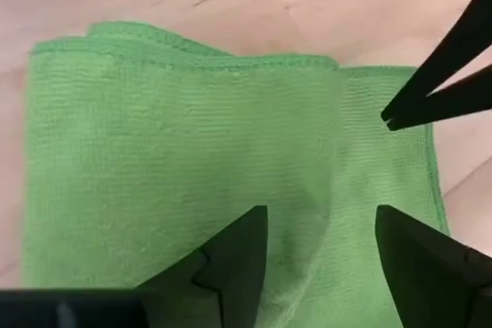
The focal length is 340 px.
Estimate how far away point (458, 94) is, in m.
0.116
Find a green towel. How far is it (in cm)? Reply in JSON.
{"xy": [182, 133], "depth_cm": 12.6}
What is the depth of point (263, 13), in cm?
16.7
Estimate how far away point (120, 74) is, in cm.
11.8
